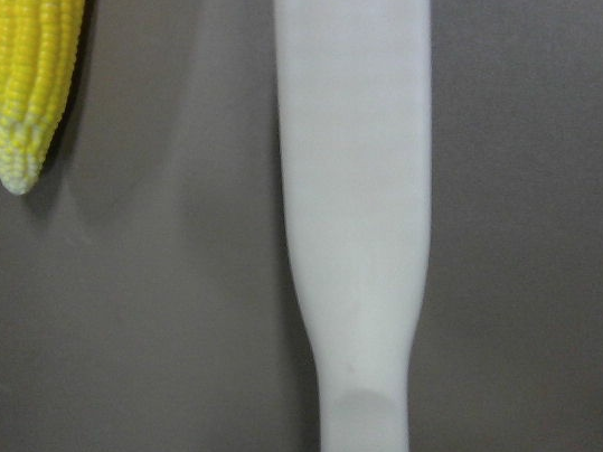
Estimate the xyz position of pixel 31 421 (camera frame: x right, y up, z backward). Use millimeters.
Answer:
(-143, -104, -277)

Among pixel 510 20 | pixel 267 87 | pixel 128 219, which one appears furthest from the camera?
pixel 128 219

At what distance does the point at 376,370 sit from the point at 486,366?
4.22 inches

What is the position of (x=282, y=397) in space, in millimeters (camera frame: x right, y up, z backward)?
(-9, -80, -241)

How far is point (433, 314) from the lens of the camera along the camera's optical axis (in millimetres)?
220

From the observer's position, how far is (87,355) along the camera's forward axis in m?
0.264

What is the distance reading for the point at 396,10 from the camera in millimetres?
123

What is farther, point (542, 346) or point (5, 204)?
point (5, 204)

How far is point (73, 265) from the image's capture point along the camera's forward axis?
259 millimetres

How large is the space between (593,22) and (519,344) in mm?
129

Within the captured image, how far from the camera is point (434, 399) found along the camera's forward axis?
22.4 cm

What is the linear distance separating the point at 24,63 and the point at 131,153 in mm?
56

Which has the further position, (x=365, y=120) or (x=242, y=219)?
(x=242, y=219)

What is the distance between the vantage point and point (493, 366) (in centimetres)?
21.6

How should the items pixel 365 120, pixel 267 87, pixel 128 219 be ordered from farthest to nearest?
1. pixel 128 219
2. pixel 267 87
3. pixel 365 120

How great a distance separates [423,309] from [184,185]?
0.121 m

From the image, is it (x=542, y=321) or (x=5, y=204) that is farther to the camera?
(x=5, y=204)

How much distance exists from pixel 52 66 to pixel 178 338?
132mm

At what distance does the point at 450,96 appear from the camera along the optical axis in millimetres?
208

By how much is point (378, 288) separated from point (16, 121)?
6.82 inches

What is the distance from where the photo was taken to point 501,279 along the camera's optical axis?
0.693 ft

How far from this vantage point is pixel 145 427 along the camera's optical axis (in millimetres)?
261

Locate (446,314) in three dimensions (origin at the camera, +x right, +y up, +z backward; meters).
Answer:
(0.062, -0.038, -0.218)
